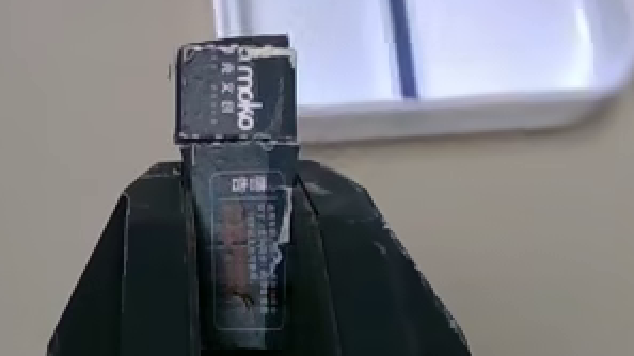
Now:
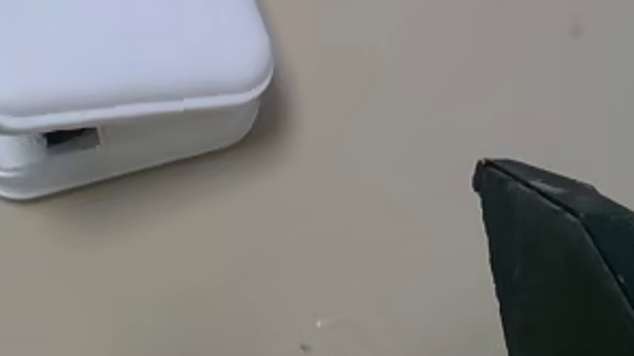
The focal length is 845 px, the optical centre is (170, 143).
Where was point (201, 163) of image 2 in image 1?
[525, 144]
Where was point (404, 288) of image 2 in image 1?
out of view
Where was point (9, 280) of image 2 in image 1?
hidden
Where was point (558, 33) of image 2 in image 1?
out of view
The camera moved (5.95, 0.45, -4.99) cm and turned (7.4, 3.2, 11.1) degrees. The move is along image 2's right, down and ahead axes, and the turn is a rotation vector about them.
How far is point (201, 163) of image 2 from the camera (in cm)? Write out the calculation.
Same point in image 1: (525, 144)
Lens distortion: small
Without the rotation = (525, 144) rotated by (-7.4, -3.2, -11.1) degrees = (476, 189)
Shift in x = 476 − 201 = 275 px
Pixels from centre = 476 − 170 = 306 px
Depth = (focal length × move right − pixels from centre × move ahead) ÷ shift = (845 × 5.95 − 306 × (-4.99)) ÷ 275 = (5027.75 − (-1526.94)) ÷ 275 = 6554.69 ÷ 275 = 23.8 cm
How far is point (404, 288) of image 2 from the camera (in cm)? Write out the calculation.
Same point in image 1: out of view, so can't triangulate
Estimated depth ≈ 22.2 cm
